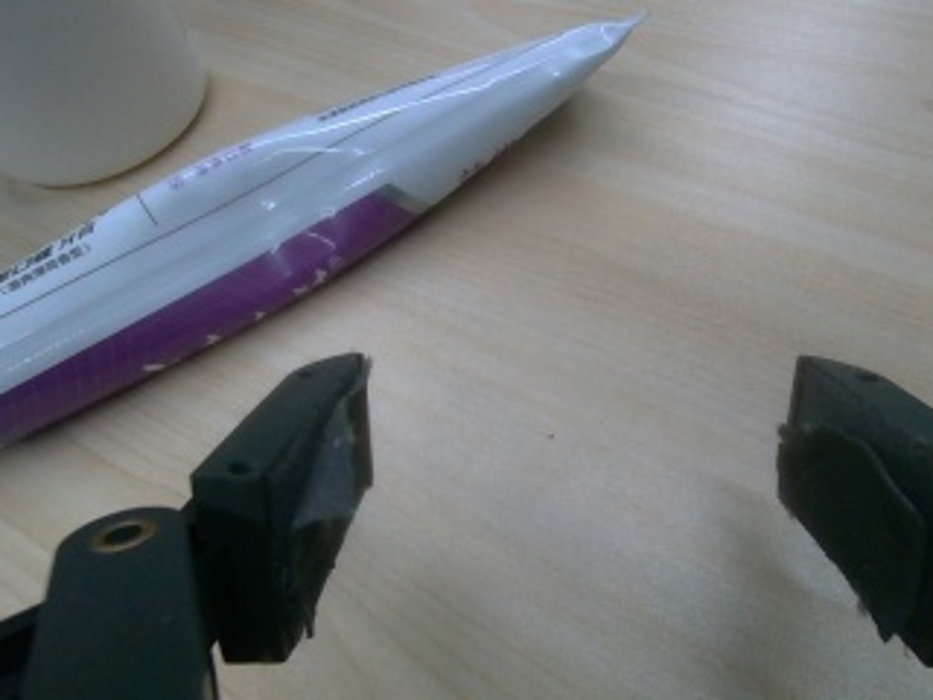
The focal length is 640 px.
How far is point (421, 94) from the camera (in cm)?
14.9
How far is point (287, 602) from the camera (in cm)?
6.7
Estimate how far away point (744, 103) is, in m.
0.178
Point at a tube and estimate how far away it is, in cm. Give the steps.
Position in the image: (237, 275)
Endpoints: (217, 151), (292, 302)
Span in the image = √((292 − 217)² + (302 − 151)²) = 169 px
True span ≈ 3.7 cm
Depth = focal length × true span / span in the image = 640 × 3.7 / 169 = 14.0 cm
